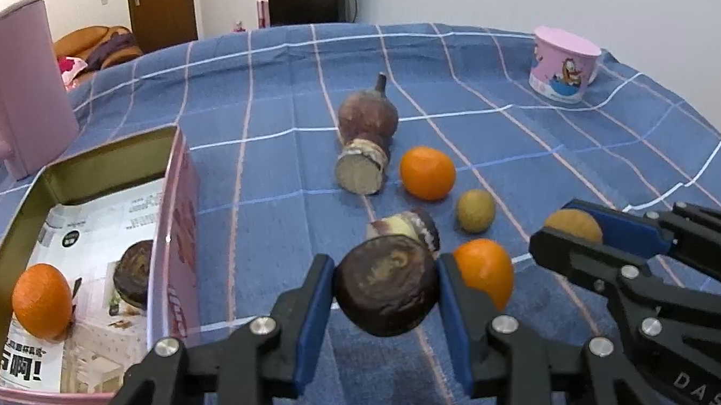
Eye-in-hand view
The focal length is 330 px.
1. the dark round fruit @ x=386, y=282 how wide
A rough figure will do.
around 36 millimetres
2. which of the pink cartoon cup @ x=565, y=59 and the pink tin @ x=156, y=154 does the camera see from farther away
the pink cartoon cup
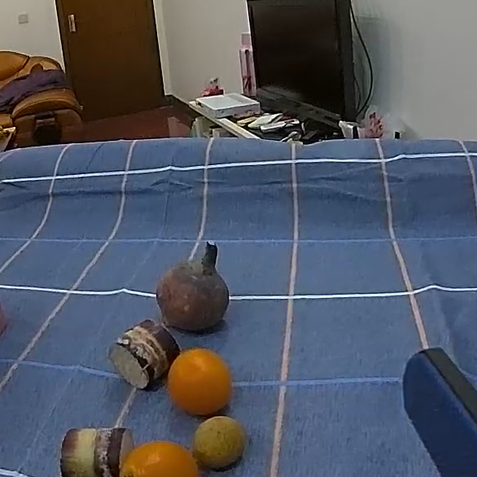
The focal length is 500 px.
3. the dark brown fruit @ x=191, y=291 how wide
A rough figure will do.
around 47 millimetres
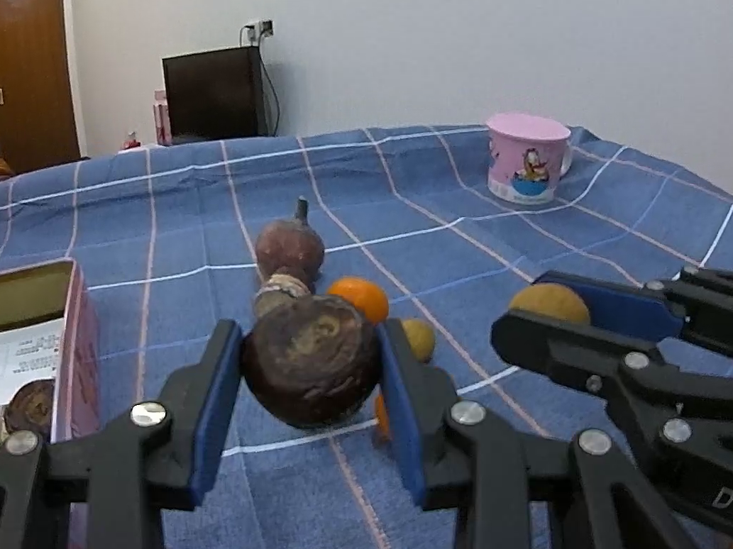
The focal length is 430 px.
4. the dark purple wrinkled fruit @ x=311, y=357 how wide
A rough figure will do.
around 35 millimetres
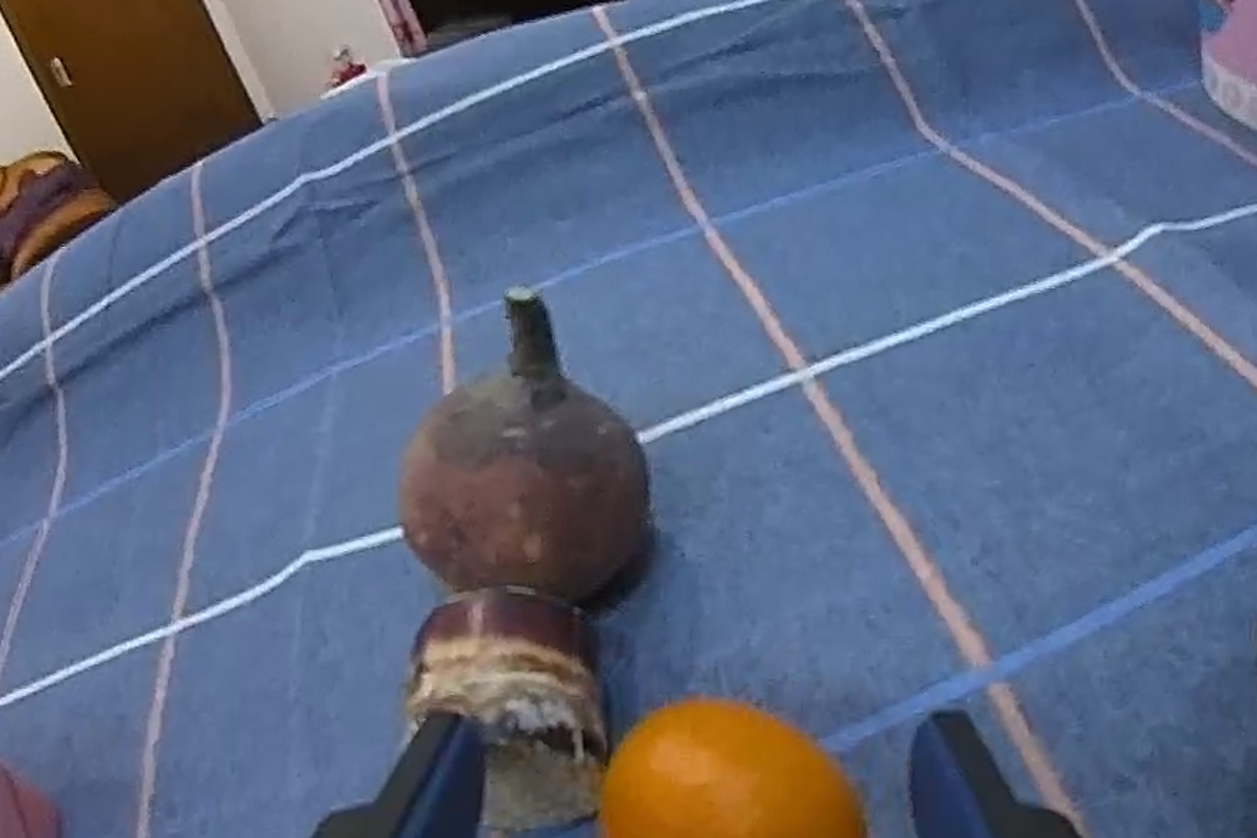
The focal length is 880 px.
5. the dark fruit @ x=523, y=481 how wide
A rough figure will do.
around 46 millimetres
